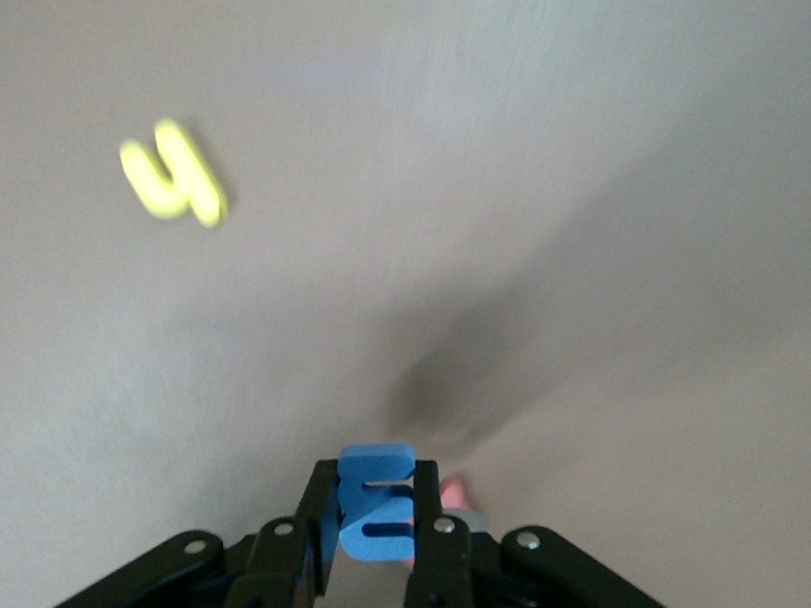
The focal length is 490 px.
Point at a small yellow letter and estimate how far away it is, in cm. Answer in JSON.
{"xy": [190, 184], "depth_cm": 16.8}
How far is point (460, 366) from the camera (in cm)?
18.6
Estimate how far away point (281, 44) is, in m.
0.166
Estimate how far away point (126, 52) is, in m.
0.167
